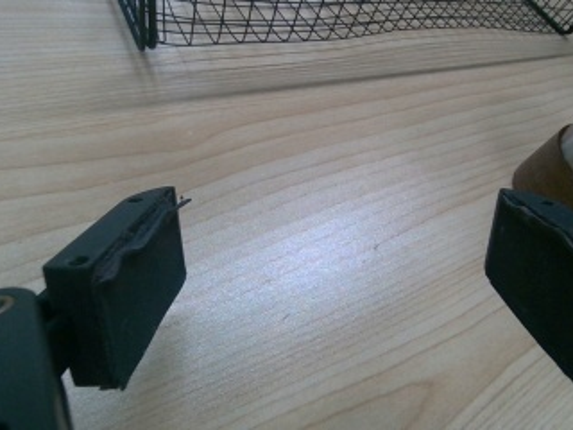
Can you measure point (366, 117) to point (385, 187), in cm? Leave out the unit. 4.5
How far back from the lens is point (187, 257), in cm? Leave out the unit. 14.1
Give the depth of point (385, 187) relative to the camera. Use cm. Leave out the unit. 18.1
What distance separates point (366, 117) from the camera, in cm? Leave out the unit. 20.4
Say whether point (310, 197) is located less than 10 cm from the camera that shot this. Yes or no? No
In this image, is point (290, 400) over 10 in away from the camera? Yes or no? No
